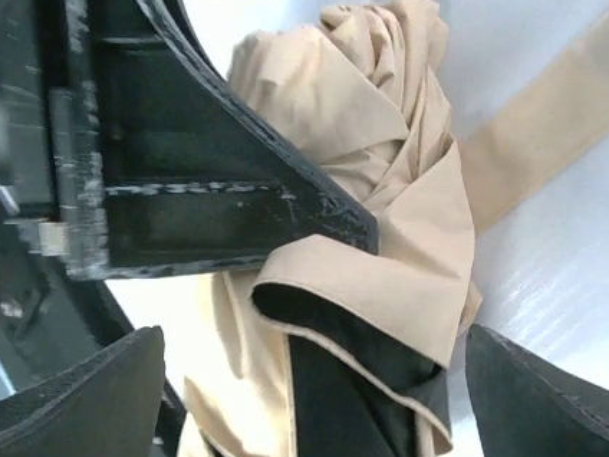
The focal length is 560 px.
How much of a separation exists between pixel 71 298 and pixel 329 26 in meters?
0.273

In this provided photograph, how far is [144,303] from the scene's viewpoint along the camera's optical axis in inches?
13.74

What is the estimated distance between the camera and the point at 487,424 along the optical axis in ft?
0.428

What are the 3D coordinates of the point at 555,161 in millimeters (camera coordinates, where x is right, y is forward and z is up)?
(94, 208, 25)

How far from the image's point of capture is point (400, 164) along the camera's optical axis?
0.202 metres

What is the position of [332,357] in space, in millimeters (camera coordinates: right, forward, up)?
(8, 169, -39)

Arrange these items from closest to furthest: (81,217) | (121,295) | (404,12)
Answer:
1. (81,217)
2. (404,12)
3. (121,295)

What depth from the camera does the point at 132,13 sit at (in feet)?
0.514

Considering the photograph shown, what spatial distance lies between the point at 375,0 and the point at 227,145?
0.394ft

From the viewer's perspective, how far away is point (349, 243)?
0.590 ft

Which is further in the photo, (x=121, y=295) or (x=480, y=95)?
(x=121, y=295)

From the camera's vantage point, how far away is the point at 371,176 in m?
0.198

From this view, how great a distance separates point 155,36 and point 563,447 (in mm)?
142

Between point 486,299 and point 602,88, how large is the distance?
90mm

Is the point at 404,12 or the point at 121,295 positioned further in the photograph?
the point at 121,295

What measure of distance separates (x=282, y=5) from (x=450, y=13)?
8.7 centimetres

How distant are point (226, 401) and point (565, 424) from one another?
0.122 m

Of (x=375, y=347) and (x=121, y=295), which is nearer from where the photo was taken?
(x=375, y=347)

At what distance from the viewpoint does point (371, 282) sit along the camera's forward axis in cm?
16.4

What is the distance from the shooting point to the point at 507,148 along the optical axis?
0.218 meters

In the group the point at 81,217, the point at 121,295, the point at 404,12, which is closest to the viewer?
the point at 81,217

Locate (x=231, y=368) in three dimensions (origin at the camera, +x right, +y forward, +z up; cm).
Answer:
(-2.4, 17.9, -4.5)

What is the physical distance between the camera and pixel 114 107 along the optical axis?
160 millimetres
